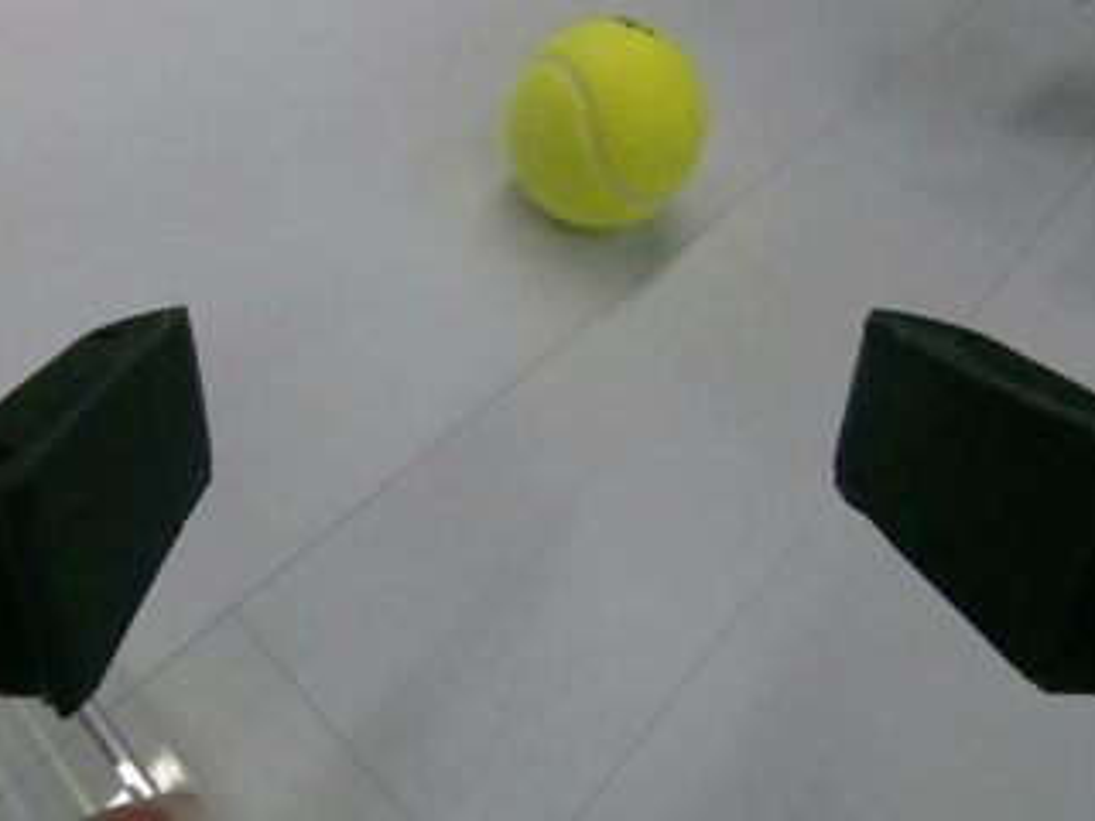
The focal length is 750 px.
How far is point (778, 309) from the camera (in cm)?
26.0
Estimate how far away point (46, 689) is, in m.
0.07
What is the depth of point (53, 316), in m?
0.22
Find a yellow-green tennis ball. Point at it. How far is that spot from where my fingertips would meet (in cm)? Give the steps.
Where the fingertips would meet: pixel (508, 378), depth ≈ 10.8 cm
Yellow-green tennis ball: pixel (610, 100), depth ≈ 22.1 cm
Ahead = object depth - fingertip depth = 22.1 - 10.8 = 11.3 cm
Right of the fingertips ≈ 3.5 cm
Down from the fingertips ≈ -8.8 cm
Total distance = sqrt(ahead^2 + right^2 + down^2) = sqrt(11.3^2 + 3.5^2 + (-8.8)^2) = 14.7 cm
